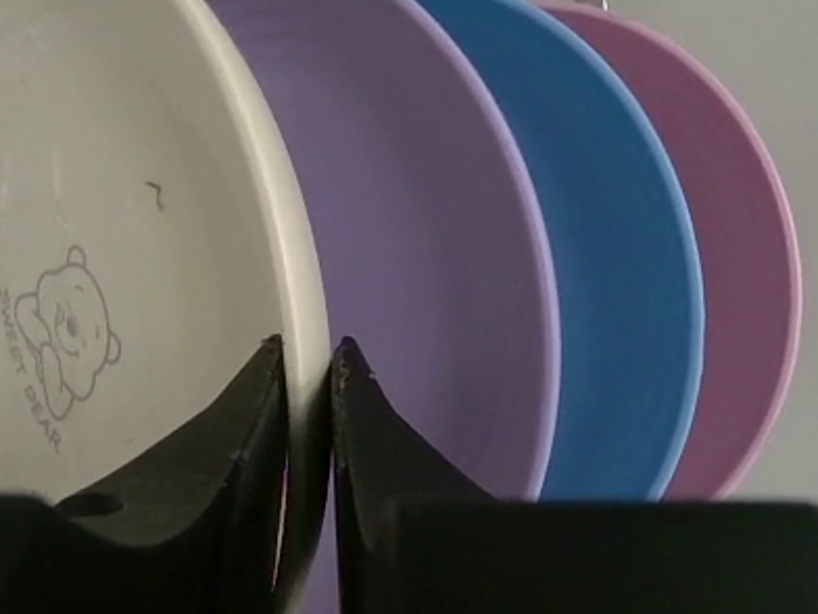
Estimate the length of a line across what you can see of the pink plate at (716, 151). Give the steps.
Actual span ~ 13.2 cm
Edge pixels: (645, 30), (755, 459)
Span in the image = sqrt((755 - 645)**2 + (459 - 30)**2) = 443 px
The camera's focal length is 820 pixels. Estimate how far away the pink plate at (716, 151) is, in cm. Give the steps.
Distance = focal length * actual span / span in the image = 820 * 13.2 / 443 = 24.4 cm
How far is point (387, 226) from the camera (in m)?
0.198
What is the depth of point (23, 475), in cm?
19.7
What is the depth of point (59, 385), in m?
0.191
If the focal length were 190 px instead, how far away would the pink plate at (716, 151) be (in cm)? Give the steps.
Distance = focal length * actual span / span in the image = 190 * 13.2 / 443 = 5.7 cm
